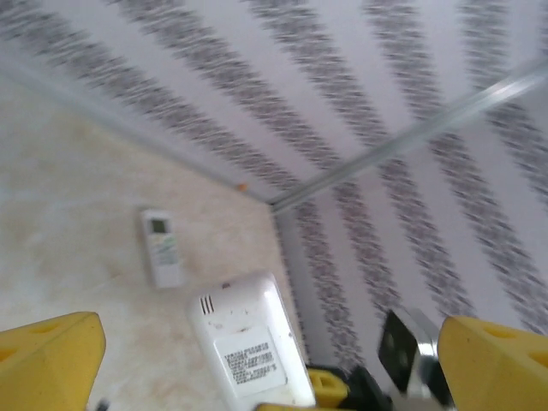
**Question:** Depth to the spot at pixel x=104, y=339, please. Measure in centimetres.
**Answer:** It's 9.4 cm away.

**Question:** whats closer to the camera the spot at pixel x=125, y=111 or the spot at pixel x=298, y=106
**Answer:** The spot at pixel x=125, y=111, by the look of it.

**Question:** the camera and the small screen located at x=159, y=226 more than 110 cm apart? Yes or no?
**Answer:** no

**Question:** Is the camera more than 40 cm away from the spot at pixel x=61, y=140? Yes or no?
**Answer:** yes

